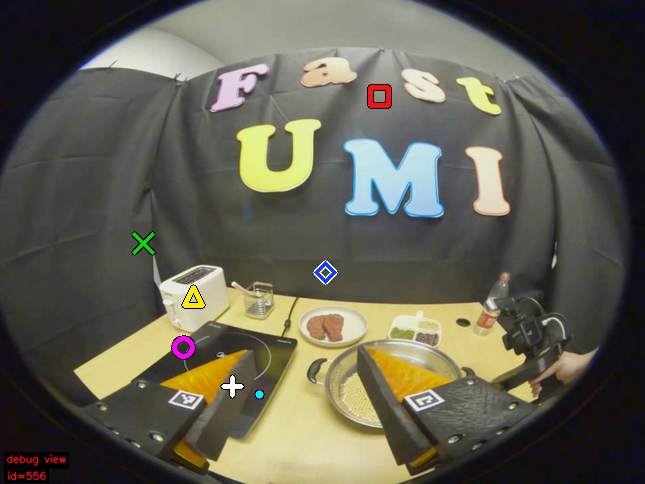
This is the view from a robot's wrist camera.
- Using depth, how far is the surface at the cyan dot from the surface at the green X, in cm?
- 94.0 cm
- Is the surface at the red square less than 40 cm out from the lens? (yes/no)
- no
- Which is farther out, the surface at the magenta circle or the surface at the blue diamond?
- the surface at the blue diamond
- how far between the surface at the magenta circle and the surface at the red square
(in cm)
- 112.1 cm
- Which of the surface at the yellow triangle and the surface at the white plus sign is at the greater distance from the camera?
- the surface at the yellow triangle
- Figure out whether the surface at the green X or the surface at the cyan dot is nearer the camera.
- the surface at the cyan dot
